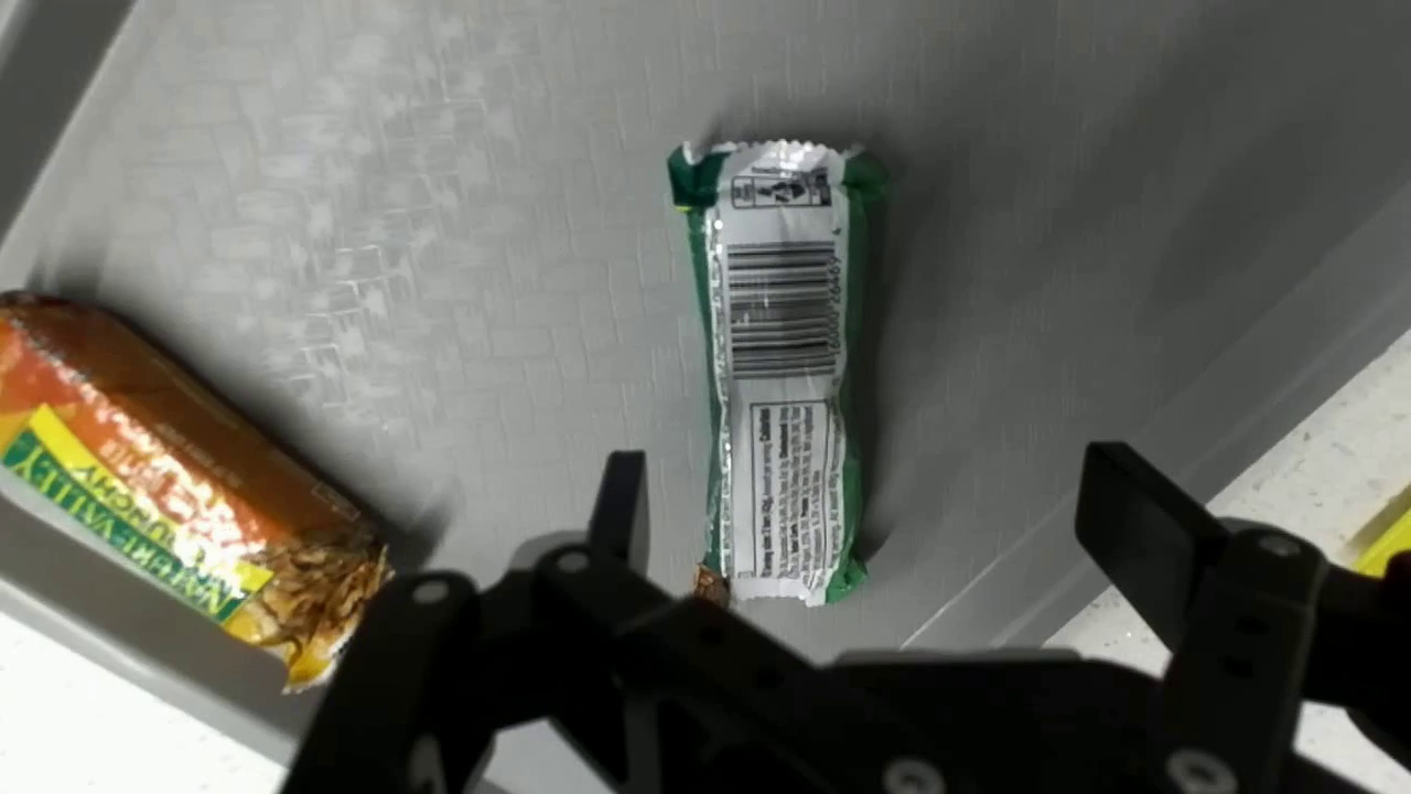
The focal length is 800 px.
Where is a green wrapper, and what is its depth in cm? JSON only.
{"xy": [772, 196], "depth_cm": 18.0}
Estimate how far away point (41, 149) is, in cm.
19.5
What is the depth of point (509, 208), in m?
0.204
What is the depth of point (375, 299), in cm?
21.1
